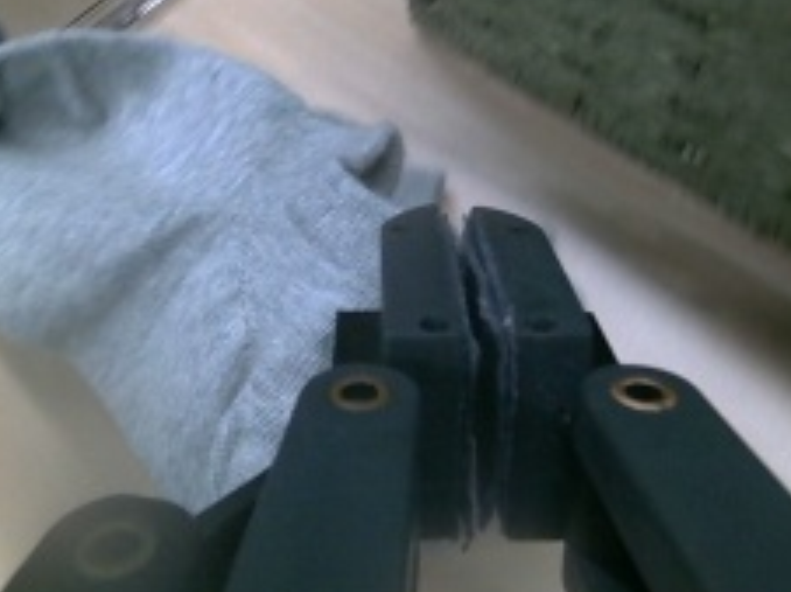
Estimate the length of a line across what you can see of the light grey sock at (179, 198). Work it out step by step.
Actual size ≈ 7.0 cm
Edge pixels: (39, 344), (282, 91)
Size in pixels = √((282 − 39)² + (344 − 91)²) = 351 px
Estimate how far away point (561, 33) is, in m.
0.16
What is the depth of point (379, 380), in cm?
7.0
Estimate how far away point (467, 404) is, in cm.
8.0
